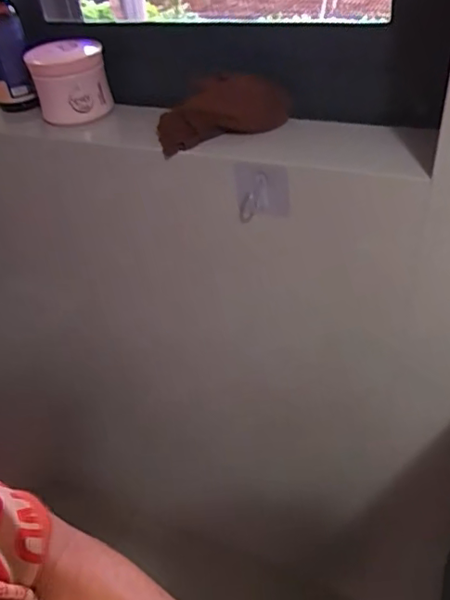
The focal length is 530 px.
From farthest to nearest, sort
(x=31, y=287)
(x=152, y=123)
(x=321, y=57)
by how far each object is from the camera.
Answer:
(x=31, y=287), (x=152, y=123), (x=321, y=57)

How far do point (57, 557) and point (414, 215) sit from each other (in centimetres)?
47.2

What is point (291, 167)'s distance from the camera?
1.956 ft

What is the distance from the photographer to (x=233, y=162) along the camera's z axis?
0.61 metres

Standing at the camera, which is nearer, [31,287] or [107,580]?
[107,580]

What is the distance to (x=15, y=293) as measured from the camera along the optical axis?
43.78 inches

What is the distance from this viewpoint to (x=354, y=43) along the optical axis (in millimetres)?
595

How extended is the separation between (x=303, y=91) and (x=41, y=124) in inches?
14.40

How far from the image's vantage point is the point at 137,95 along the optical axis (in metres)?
0.76

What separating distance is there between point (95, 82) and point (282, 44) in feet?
0.82

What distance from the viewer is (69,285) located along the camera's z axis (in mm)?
1044

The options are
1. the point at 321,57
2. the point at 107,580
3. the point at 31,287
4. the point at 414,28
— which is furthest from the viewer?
the point at 31,287

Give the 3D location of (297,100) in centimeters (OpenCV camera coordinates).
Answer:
(8.8, -24.4, 65.5)

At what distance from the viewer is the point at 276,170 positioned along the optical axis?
1.968 feet

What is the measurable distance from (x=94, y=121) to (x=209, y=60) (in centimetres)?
17.5

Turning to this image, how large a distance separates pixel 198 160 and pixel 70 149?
0.644ft

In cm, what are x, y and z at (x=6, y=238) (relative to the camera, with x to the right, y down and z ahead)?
(-41.8, -11.7, 101.3)

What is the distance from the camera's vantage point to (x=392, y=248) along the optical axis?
622 millimetres

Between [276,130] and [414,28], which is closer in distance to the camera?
[414,28]

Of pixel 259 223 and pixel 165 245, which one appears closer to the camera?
pixel 259 223

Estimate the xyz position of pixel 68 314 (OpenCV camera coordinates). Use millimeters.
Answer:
(-327, 31, 1097)

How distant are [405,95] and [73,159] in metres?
0.43

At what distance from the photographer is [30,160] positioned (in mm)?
787
